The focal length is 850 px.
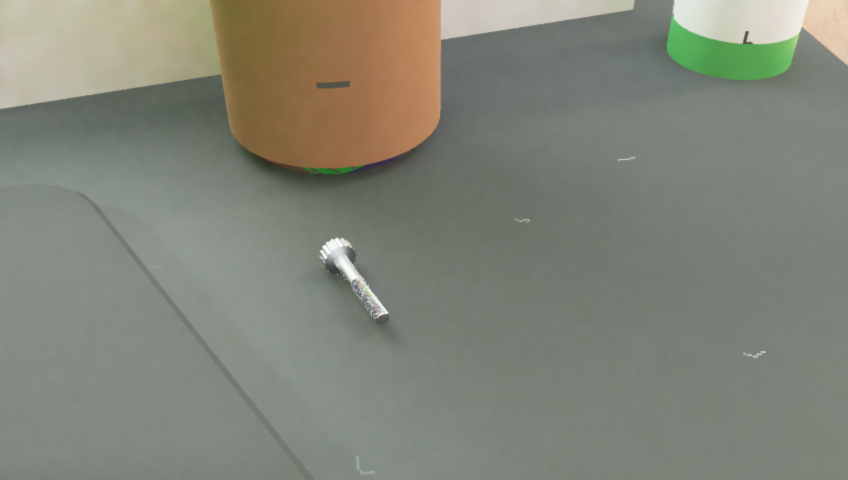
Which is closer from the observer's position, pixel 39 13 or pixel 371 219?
pixel 371 219

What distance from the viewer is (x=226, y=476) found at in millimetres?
171

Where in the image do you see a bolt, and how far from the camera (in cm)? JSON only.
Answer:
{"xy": [342, 263], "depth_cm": 23.1}

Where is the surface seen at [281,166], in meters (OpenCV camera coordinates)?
(-0.047, -0.024, 0.283)

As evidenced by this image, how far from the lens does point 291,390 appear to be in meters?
0.203

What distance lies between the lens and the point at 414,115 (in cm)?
27.4

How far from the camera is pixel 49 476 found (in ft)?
0.562

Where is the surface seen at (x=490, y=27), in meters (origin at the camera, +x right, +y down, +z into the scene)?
(0.029, -0.092, 0.368)

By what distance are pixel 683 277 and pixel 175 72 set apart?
208mm

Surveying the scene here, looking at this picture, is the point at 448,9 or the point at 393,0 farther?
the point at 448,9

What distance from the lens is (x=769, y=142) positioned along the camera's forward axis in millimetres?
294

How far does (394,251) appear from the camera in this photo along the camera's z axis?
24.6 cm

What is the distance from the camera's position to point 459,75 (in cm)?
33.6

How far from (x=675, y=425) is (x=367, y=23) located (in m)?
0.138

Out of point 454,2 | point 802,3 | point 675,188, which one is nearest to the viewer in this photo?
point 675,188

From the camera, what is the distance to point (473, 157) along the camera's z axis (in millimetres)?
287

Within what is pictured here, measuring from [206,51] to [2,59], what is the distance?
7.2 centimetres

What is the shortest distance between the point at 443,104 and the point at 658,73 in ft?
0.293
